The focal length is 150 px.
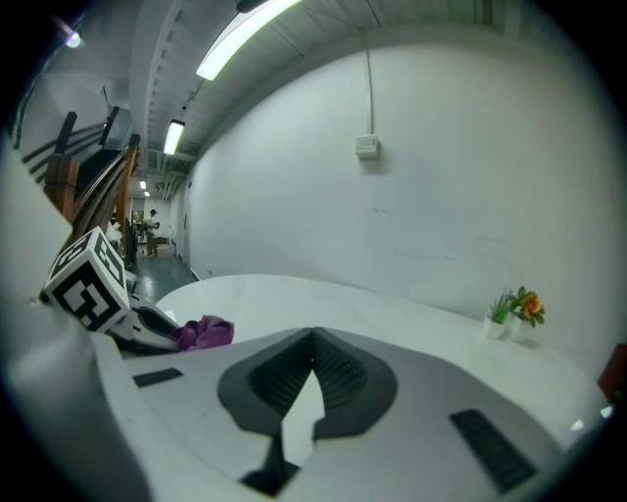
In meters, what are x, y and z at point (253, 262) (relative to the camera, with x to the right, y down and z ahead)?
(-0.440, 0.070, 1.014)

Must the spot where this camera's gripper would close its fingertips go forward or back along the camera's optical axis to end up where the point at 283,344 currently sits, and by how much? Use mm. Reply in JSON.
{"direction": "back", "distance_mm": 24}

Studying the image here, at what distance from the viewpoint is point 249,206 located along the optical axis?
102.3cm

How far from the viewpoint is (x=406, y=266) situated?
48.6 cm

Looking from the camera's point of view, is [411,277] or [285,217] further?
[285,217]

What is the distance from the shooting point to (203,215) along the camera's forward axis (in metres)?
1.707

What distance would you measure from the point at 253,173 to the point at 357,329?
3.872 feet

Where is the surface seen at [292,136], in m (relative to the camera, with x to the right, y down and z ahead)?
(-0.135, -0.706, 0.762)

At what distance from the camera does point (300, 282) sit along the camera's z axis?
0.587 meters

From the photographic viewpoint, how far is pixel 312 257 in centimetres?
71.9

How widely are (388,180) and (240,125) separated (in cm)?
164.6

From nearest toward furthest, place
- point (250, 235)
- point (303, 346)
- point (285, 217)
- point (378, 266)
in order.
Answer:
1. point (303, 346)
2. point (378, 266)
3. point (285, 217)
4. point (250, 235)

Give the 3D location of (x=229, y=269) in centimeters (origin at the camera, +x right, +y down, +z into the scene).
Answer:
(-78.1, 15.3, 124.8)

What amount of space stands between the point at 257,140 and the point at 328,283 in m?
1.207

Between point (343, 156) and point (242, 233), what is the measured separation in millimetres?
903

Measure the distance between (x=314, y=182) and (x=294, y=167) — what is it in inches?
7.61

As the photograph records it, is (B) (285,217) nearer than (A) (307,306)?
No

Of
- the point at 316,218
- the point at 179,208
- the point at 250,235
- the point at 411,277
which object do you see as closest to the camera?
the point at 411,277

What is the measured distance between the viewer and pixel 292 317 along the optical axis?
34.7 centimetres

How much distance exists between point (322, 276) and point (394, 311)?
35.5cm

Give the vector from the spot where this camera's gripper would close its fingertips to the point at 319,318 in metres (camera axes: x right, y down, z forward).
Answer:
(0.020, 0.113, 0.248)

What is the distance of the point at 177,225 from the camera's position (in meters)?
3.073

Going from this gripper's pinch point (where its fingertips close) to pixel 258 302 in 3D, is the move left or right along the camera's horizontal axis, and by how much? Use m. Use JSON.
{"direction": "left", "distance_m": 0.154}

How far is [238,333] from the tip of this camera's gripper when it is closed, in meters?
0.235

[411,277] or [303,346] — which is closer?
[303,346]

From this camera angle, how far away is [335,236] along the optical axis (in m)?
0.644

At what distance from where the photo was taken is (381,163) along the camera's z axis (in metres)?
0.509
